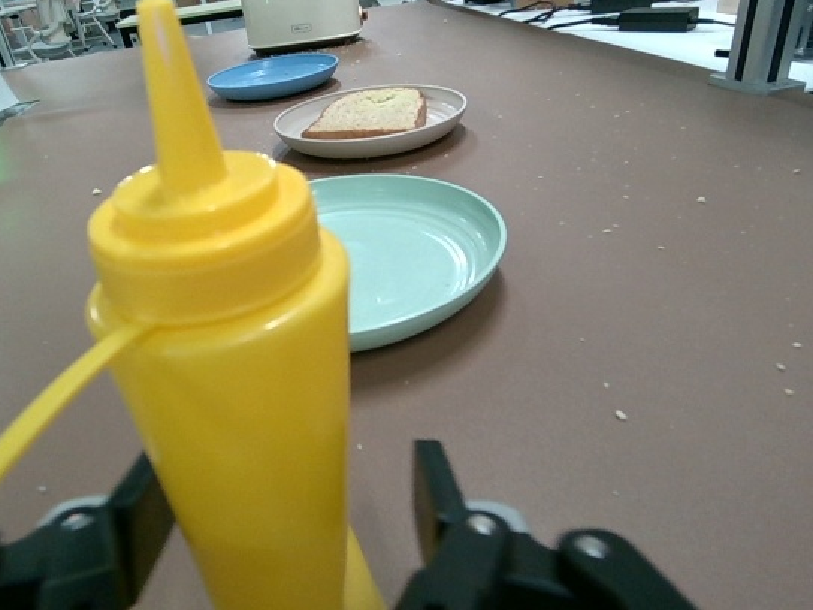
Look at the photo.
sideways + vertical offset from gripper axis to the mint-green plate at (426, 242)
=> Move 69 millimetres to the right and 42 millimetres up.
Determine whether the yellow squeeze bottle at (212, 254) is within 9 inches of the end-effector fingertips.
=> yes
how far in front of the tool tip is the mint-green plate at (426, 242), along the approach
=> About 214 millimetres along the axis.
